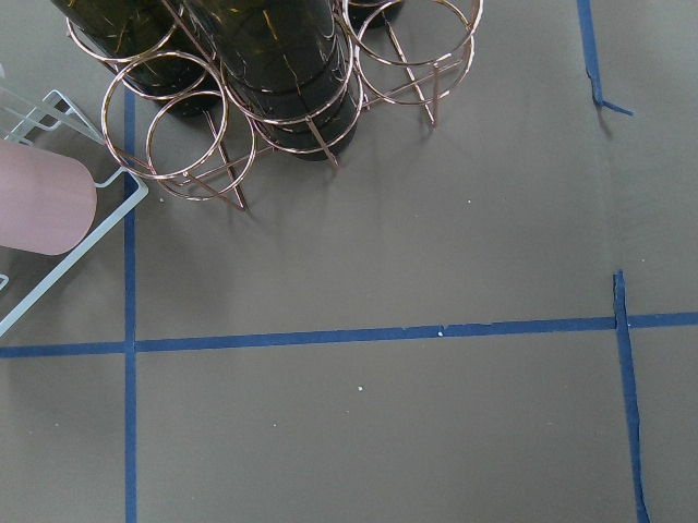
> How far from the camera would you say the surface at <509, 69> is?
approximately 42.3 centimeters
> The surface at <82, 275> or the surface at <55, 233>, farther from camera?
the surface at <82, 275>
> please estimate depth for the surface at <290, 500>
approximately 40.6 centimeters
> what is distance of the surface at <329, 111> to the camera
approximately 35.5 centimeters
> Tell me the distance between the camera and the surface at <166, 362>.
approximately 43.1 centimeters
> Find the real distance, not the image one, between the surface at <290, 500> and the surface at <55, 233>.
approximately 27.2 centimeters
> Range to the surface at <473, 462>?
approximately 39.3 centimeters
